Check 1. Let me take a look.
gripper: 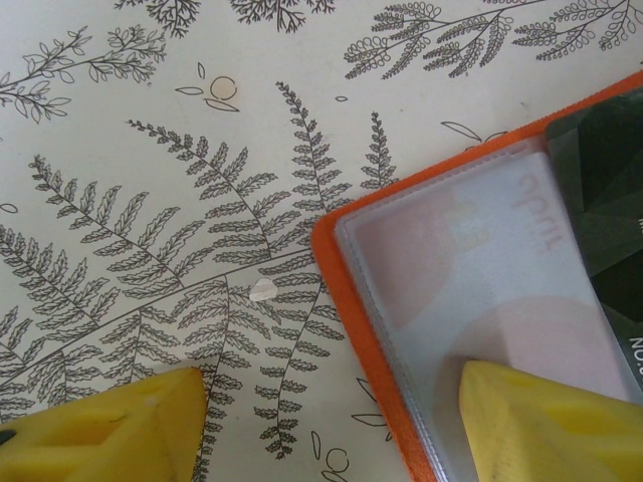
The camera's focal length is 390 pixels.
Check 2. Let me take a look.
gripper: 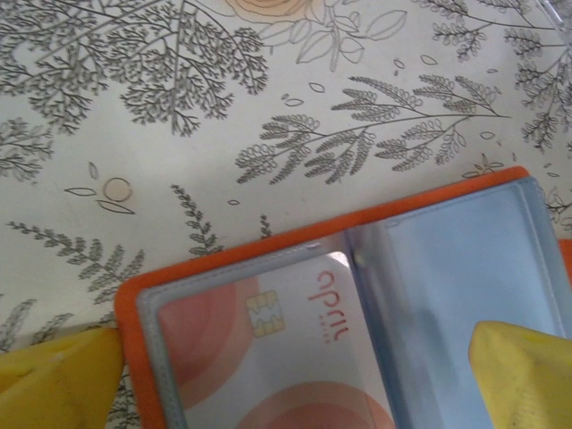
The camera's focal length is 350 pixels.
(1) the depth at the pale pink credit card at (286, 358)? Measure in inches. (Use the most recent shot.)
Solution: 4.1
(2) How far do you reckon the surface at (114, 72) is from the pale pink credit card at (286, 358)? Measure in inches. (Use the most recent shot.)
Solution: 4.0
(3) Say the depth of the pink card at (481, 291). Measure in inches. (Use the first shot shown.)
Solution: 3.9
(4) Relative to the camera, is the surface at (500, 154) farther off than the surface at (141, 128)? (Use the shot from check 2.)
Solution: yes
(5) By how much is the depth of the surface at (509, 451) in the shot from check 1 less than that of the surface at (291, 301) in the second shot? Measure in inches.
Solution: 1.5
